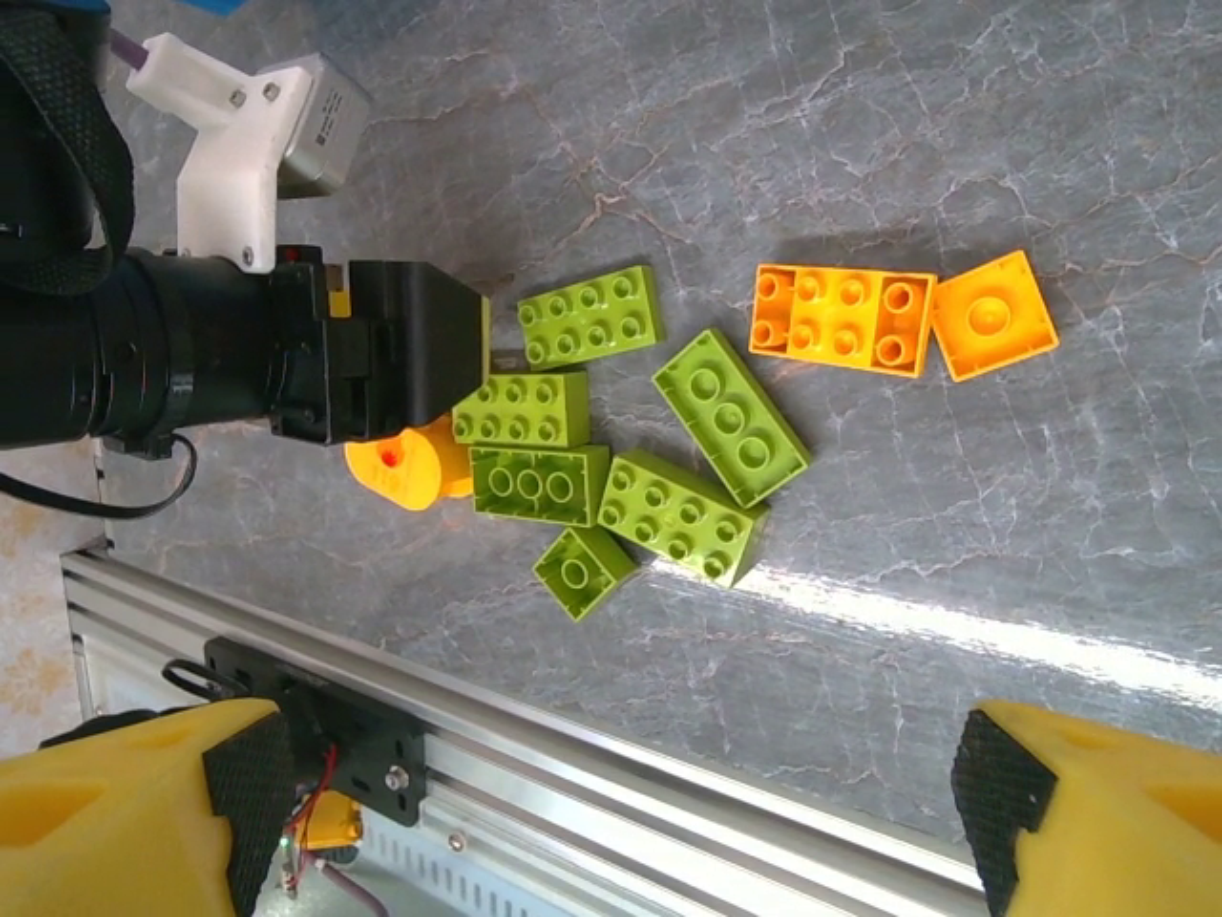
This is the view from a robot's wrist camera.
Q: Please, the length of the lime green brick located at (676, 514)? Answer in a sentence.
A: Measured end to end, the lime green brick located at (676, 514) is approximately 62 mm.
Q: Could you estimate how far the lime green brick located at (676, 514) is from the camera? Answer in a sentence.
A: The z-distance from the camera to the lime green brick located at (676, 514) is 294 mm.
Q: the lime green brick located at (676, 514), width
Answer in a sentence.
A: From the image, the width of the lime green brick located at (676, 514) is estimated at 33 mm.
